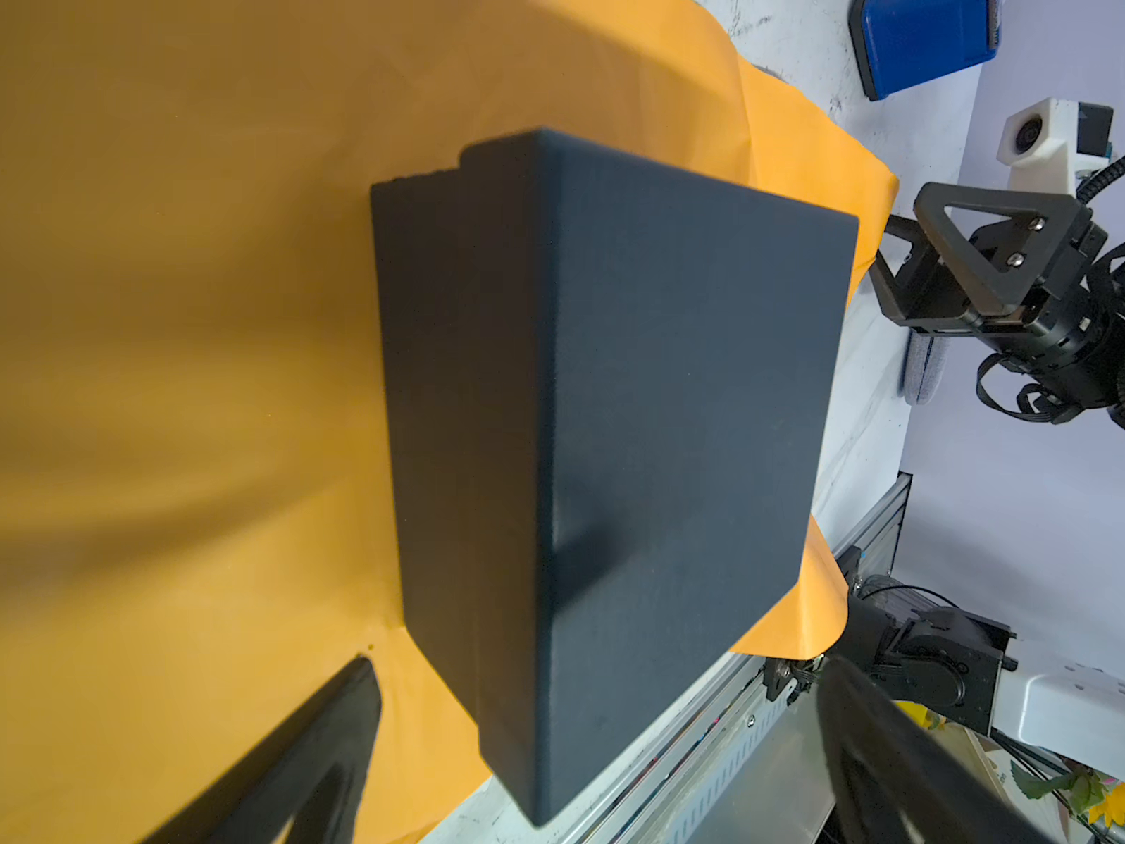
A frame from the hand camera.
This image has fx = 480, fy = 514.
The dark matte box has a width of 5.5 in.
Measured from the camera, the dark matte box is 3.4 in away.
